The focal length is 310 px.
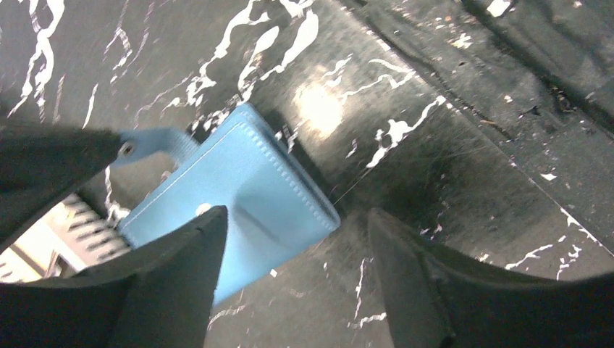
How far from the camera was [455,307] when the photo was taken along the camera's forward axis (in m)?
0.070

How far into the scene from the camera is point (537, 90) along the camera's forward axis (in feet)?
0.440

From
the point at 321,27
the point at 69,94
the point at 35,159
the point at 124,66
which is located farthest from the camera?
the point at 69,94

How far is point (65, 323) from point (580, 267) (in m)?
0.180

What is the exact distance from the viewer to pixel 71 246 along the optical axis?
7.24 inches

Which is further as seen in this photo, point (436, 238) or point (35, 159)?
point (436, 238)

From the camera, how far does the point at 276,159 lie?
14.6 centimetres

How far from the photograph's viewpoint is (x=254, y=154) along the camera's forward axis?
142 mm

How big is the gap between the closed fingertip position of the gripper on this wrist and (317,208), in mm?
11

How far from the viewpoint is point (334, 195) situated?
163mm

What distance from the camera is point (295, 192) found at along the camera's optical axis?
0.143m

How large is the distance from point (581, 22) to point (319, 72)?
0.104 m

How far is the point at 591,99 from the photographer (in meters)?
0.123

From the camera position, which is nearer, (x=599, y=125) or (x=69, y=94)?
(x=599, y=125)

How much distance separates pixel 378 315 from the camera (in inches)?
6.68

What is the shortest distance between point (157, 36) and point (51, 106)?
0.106 metres

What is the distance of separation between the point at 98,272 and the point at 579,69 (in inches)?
6.99

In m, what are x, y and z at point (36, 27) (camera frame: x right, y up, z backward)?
(-0.176, 0.099, -0.206)

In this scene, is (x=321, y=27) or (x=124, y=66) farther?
(x=124, y=66)

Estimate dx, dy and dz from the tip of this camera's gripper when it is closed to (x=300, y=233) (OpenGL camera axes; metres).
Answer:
(0.002, -0.009, -0.001)

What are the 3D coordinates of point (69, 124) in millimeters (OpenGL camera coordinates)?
(-161, 37, -215)

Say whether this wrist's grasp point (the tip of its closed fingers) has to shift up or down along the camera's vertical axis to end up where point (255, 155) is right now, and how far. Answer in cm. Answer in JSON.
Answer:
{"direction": "up", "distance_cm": 2.7}

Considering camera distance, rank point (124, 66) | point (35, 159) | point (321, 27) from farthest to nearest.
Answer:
point (124, 66) > point (321, 27) > point (35, 159)

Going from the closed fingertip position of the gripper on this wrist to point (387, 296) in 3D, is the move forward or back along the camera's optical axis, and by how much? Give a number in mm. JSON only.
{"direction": "back", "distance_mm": 25}

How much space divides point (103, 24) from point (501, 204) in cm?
23.9

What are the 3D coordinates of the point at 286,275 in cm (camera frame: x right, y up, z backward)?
(-0.9, -5.7, -18.3)

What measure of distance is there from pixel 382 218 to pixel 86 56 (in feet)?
0.676
